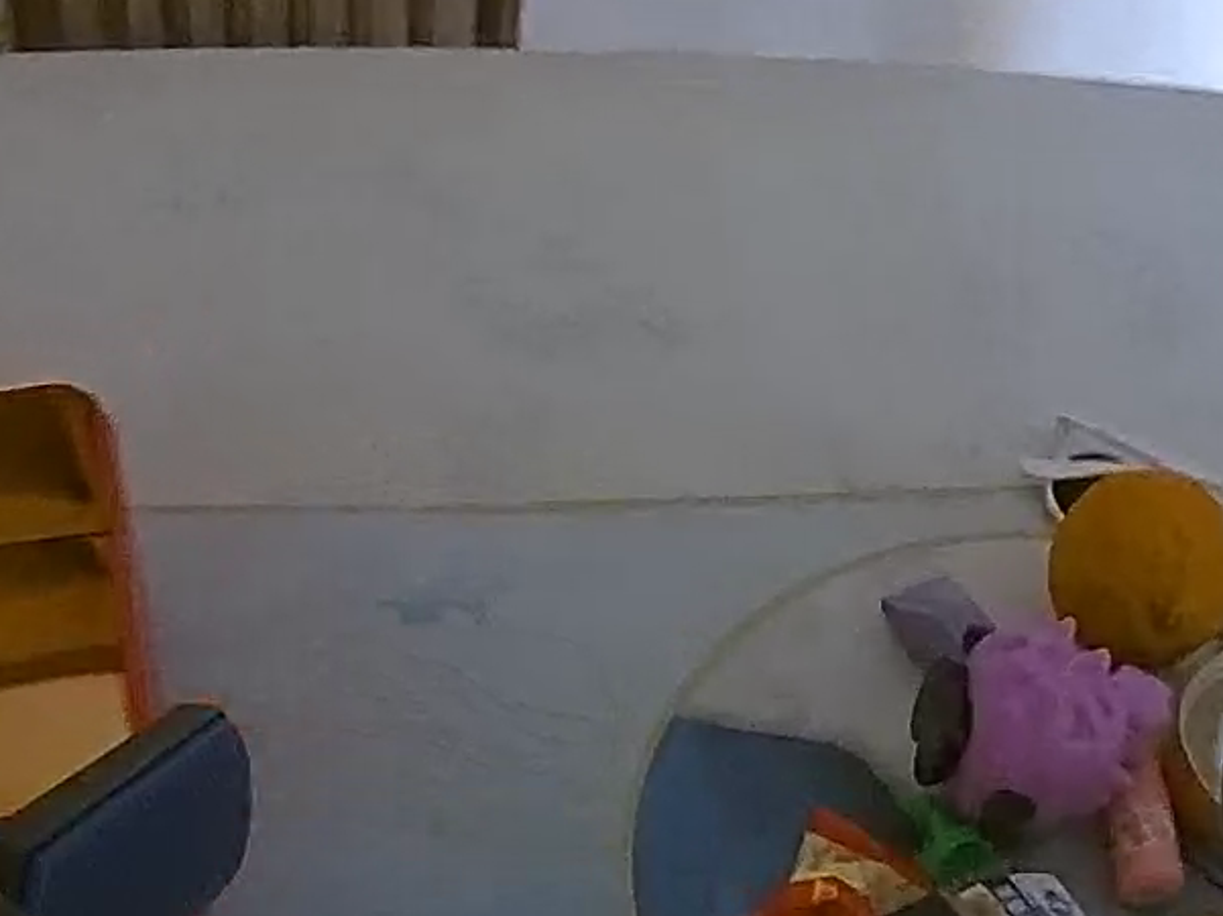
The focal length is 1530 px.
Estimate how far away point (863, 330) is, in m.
0.540
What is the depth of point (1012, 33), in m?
1.456
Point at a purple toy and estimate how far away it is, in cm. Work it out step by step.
Location: (1065, 719)
Edges: (983, 825), (1089, 651)
Span in pixels = √((1089 − 983)² + (825 − 651)²) = 204 px
True span ≈ 4.9 cm
Depth = focal length × true span / span in pixels = 1530 × 4.9 / 204 = 36.8 cm
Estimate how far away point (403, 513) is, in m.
0.440
